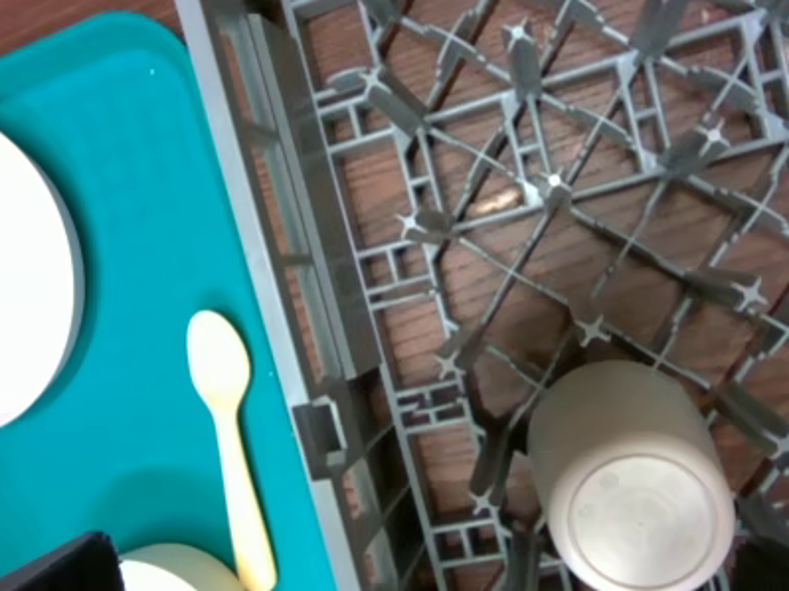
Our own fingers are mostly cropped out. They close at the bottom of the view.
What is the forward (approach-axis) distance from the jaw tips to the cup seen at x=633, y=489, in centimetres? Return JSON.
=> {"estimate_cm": 8.8}
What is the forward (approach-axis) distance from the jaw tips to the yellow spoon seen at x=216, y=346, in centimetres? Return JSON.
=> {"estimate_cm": 23.3}
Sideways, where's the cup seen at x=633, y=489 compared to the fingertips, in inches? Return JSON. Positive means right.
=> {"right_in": 2.5}
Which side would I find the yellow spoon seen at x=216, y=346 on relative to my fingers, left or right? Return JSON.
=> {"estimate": "left"}
